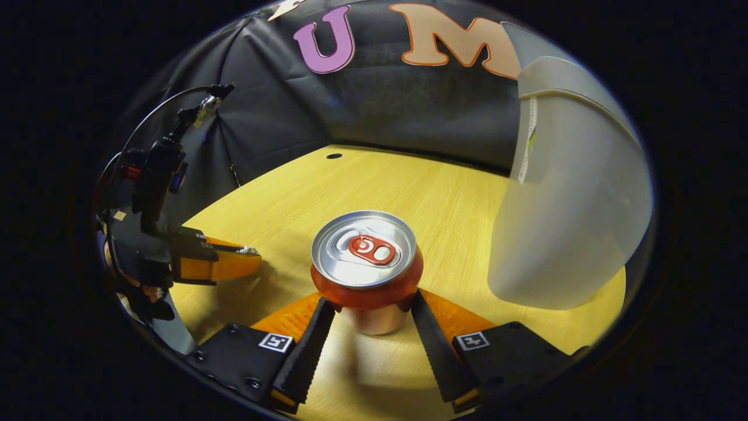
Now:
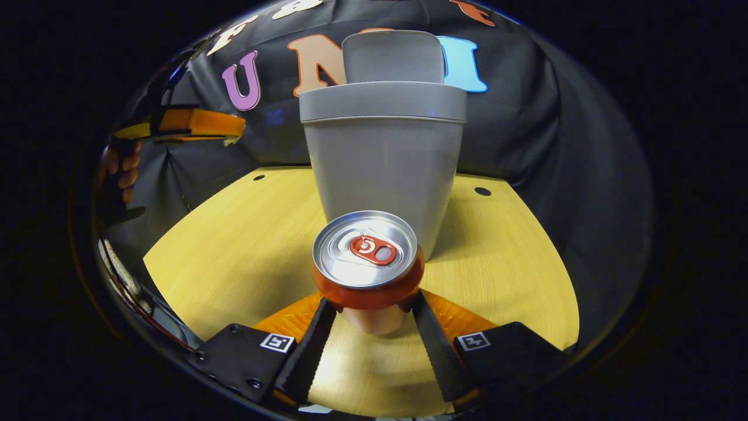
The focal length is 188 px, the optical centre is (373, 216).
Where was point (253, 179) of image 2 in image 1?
[326, 157]
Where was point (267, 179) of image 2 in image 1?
[344, 160]
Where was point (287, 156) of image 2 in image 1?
[374, 135]
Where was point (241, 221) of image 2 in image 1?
[318, 219]
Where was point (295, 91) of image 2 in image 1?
[405, 56]
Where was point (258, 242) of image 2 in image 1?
hidden
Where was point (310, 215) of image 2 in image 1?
[441, 226]
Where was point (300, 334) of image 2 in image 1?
on the gripper
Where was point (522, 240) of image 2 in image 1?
out of view
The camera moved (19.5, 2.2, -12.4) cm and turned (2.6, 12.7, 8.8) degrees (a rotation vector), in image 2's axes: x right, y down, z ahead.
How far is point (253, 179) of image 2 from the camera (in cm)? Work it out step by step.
In image 1: (326, 157)
Lens distortion: too large to triangulate
Estimated depth ≈ 65.3 cm
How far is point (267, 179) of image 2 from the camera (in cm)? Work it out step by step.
In image 1: (344, 160)
Lens distortion: too large to triangulate
Estimated depth ≈ 63.0 cm
